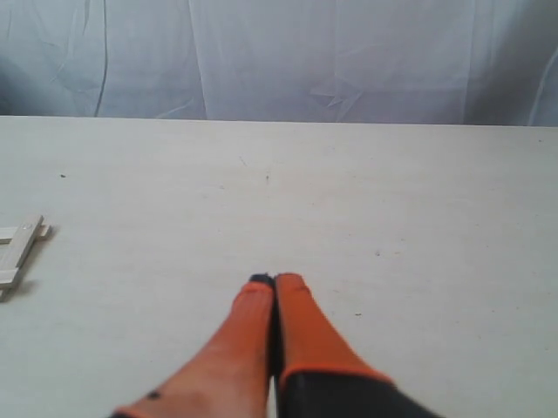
Depth-wise, pixel (447, 94) or pixel (70, 188): which comes first?
pixel (70, 188)
Which is farther out, pixel (373, 148) or pixel (526, 108)?
pixel (526, 108)
Estimate the distance from the camera to pixel (392, 46). [centimeters] Number only.
71
What's the z-distance of pixel (291, 134) from the camera? [centimeters] Number only.
65
Depth to pixel (303, 15), please. [centimeters] Number only.
70
